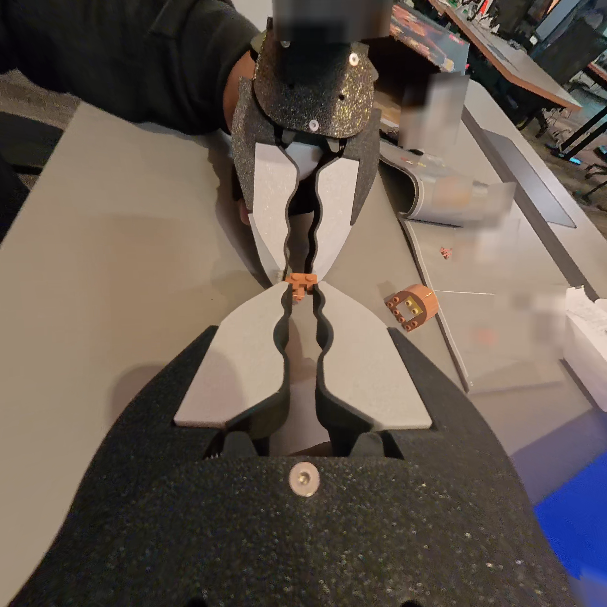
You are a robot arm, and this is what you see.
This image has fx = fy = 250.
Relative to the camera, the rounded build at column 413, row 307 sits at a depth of 204mm.
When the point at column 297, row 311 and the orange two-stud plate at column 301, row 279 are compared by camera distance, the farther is the point at column 297, row 311.
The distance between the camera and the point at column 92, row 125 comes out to 220mm.
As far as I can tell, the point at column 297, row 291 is 147mm from the camera.
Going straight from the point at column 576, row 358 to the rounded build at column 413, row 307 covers 188mm.
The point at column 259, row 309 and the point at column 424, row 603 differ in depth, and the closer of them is the point at column 424, row 603.
